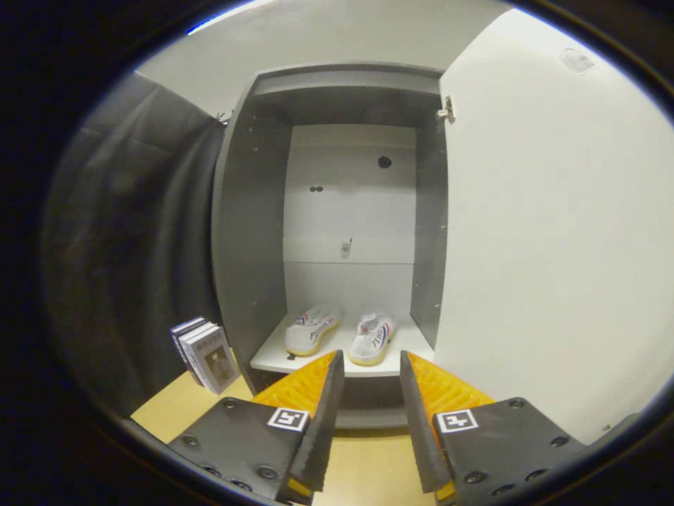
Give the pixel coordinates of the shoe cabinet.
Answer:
(247,232)

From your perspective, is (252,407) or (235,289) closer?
(252,407)

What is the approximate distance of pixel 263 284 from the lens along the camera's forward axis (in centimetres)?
48.1

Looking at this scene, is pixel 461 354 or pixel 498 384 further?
pixel 461 354

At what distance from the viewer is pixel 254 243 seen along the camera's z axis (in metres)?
0.44

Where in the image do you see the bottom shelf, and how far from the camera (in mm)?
[265, 360], 369 mm

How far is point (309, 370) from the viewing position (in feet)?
0.38

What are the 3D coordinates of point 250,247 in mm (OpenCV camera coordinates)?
(-169, -13, 429)

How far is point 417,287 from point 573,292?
44.8cm

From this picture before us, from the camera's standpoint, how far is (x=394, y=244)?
0.59 m

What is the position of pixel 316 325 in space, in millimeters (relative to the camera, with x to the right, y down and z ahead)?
(-45, 160, 432)

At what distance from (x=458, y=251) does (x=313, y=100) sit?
18.30 inches

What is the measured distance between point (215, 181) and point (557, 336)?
471 mm

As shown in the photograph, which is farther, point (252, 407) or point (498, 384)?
point (498, 384)

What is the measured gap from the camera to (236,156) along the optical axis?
0.34m

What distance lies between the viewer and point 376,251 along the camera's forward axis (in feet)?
1.95

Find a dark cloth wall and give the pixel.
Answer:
(132, 239)

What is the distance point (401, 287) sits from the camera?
0.60 meters

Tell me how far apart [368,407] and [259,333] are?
0.31 meters

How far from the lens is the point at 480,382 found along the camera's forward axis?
195 millimetres

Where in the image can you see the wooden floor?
(170, 411)
